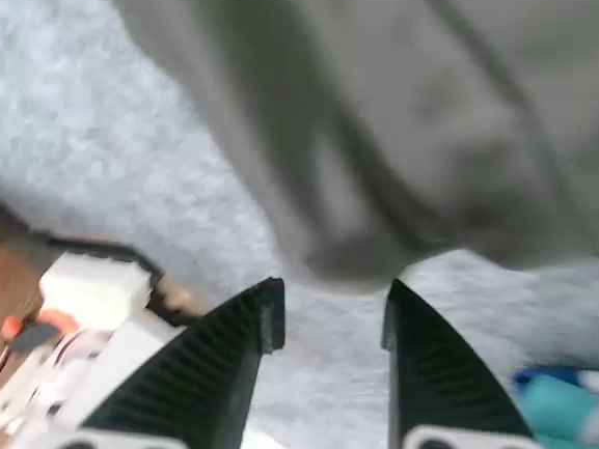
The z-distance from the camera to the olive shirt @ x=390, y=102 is 11.4 centimeters.
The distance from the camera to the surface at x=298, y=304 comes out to 19.7 centimeters.
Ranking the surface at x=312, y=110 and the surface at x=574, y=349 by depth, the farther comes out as the surface at x=574, y=349.
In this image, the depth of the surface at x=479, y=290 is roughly 15.0 centimeters.
